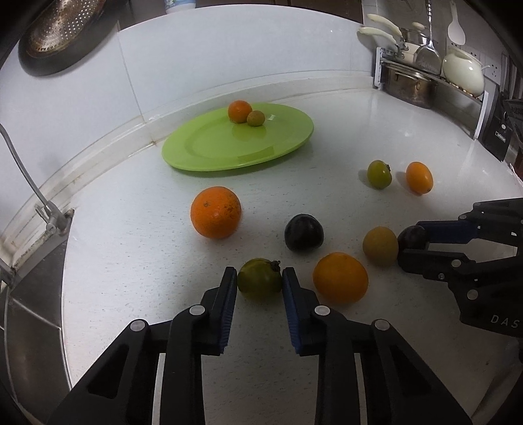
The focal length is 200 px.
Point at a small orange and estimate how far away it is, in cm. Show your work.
Pixel: (216, 208)
Edges: (215, 186), (215, 238)
Apparent span = 238 − 186 = 52 px
Real span ≈ 3.9 cm
Depth = focal length × real span ÷ apparent span = 200 × 3.9 ÷ 52 = 15.0 cm
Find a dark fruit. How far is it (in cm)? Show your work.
Pixel: (304, 230)
Edges: (284, 236), (322, 228)
Apparent span = √((322 − 284)² + (236 − 228)²) = 39 px
Real span ≈ 2.7 cm
Depth = focal length × real span ÷ apparent span = 200 × 2.7 ÷ 39 = 13.8 cm
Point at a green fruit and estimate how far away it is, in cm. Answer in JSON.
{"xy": [378, 171], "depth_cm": 16.5}
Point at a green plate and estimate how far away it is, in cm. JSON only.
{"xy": [209, 142], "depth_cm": 26.7}
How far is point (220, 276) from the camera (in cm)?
13.9
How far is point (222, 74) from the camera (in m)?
0.309
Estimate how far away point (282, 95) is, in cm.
39.1
